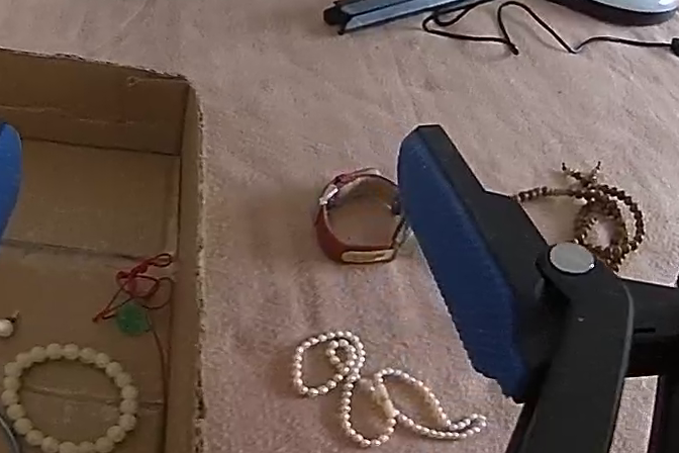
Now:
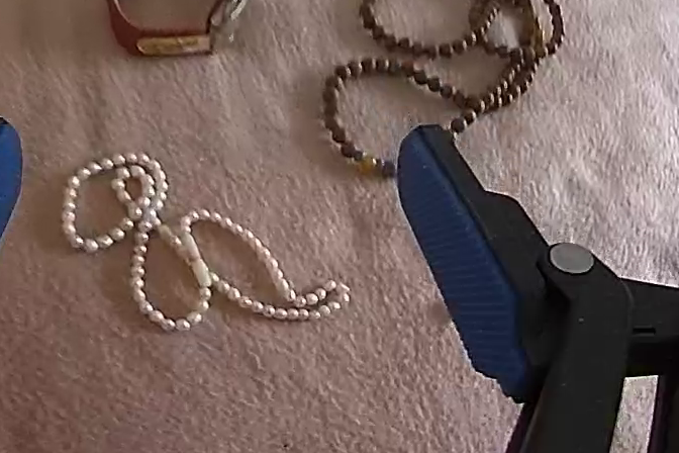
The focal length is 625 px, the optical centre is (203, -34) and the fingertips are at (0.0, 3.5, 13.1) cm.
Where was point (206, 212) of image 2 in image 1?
[391, 370]
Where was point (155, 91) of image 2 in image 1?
[353, 288]
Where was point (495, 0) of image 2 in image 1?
[593, 211]
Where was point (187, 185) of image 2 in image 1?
[377, 352]
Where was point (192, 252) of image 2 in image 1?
[383, 395]
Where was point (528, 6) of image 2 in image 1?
[618, 214]
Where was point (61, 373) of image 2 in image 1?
out of view
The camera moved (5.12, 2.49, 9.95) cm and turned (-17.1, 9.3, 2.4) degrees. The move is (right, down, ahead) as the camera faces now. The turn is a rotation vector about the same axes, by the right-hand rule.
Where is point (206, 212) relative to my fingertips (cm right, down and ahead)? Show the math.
In image 1: (391, 370)
Lens distortion: too large to triangulate
Estimated depth ≈ 20.1 cm
Right of the camera ≈ 0.1 cm
Down from the camera ≈ 8.4 cm
Offset = (right, down, depth) - fingertips = (0.1, 8.4, 20.1) - (0.0, 3.5, 13.1) = (0.1, 4.9, 7.0) cm
Between the fingers? no
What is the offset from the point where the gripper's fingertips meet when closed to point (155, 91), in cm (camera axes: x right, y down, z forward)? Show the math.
In image 1: (353, 288)
Lens distortion: too large to triangulate
Estimated depth ≈ 23.6 cm
Right of the camera = (x - centre x) × depth / focal length = (155 - 203) × 23.6 / 625 = -1.8 cm
Down from the camera = (y - centre y) × depth / focal length = (91 - (-34)) × 23.6 / 625 = 4.7 cm
Offset = (right, down, depth) - fingertips = (-1.8, 4.7, 23.6) - (0.0, 3.5, 13.1) = (-1.8, 1.2, 10.5) cm
Between the fingers? no
